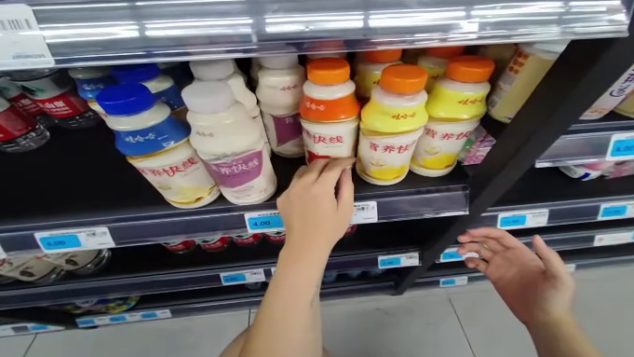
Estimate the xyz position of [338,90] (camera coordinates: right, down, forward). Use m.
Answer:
(0.021, -0.110, 0.268)

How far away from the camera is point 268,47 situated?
0.490ft

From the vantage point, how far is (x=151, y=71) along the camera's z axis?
27.7cm

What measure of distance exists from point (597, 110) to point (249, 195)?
0.38 m

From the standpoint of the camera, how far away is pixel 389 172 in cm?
35.5

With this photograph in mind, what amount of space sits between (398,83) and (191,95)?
17.5cm

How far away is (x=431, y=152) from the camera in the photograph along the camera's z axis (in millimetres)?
345

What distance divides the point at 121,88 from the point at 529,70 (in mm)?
346

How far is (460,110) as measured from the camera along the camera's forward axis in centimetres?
28.7

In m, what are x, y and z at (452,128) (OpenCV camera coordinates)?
(0.143, -0.069, 0.303)

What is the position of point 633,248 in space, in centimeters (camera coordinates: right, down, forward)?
(100.3, 28.6, 100.4)

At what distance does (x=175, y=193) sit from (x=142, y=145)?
0.301 ft

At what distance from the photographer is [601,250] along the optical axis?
973 mm

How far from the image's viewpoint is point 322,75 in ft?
0.82

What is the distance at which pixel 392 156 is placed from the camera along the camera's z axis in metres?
0.32

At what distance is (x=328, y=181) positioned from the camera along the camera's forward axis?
0.32 meters
